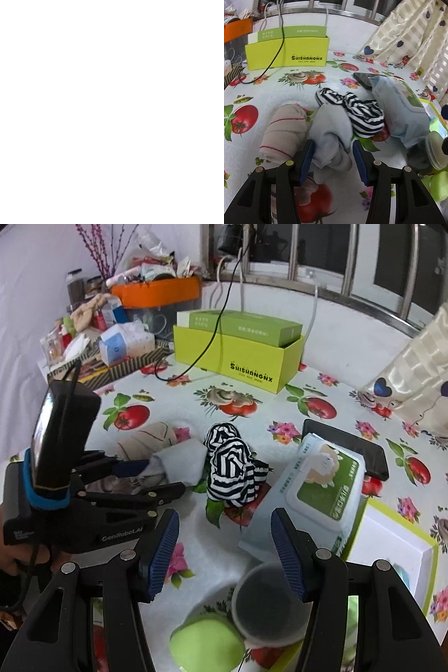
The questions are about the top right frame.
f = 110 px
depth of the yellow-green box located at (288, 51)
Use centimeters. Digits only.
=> 25.0
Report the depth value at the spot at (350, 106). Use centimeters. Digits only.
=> 16.1
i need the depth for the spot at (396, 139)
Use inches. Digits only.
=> 6.8
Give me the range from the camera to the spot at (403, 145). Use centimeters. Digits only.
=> 16.5
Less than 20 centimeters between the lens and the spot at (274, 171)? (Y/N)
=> Y
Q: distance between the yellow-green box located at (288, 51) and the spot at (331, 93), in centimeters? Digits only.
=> 20.3
